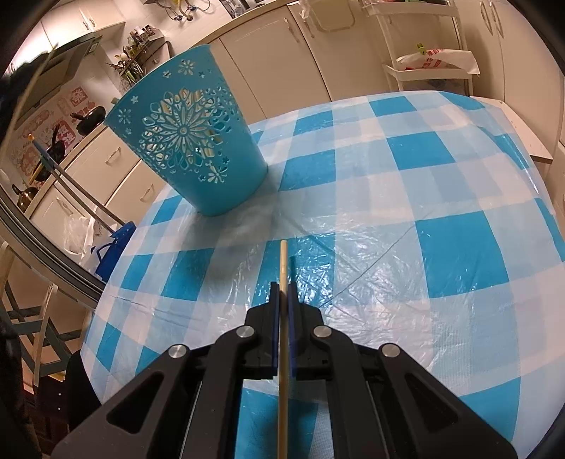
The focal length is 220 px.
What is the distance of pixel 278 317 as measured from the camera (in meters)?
0.09

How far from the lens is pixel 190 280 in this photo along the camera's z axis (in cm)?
18.6

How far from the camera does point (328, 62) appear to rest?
73.9 cm

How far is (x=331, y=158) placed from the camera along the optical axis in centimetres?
20.6

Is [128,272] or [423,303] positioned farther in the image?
[128,272]

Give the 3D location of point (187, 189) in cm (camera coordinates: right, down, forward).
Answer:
(-9.7, -4.7, 19.8)

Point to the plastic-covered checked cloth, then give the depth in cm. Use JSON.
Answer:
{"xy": [441, 247], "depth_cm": 10.7}

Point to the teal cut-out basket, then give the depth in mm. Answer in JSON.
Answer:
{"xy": [191, 141], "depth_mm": 158}

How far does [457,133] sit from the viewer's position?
149 millimetres

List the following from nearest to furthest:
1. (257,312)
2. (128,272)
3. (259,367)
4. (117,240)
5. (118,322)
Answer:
1. (259,367)
2. (257,312)
3. (118,322)
4. (128,272)
5. (117,240)

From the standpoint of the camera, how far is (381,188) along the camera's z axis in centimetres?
15.7

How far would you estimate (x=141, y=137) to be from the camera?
13.9cm

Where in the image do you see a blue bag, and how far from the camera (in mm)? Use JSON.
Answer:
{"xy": [113, 247], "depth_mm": 561}

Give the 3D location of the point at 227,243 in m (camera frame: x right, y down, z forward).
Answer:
(-0.052, 0.007, 0.194)

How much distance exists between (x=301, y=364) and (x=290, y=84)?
1145 millimetres

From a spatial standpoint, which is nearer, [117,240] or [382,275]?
[382,275]

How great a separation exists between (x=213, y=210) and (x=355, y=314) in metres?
0.18

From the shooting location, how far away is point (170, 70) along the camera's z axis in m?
0.11

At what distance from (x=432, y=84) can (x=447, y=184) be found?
892 millimetres

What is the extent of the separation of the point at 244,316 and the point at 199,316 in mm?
44
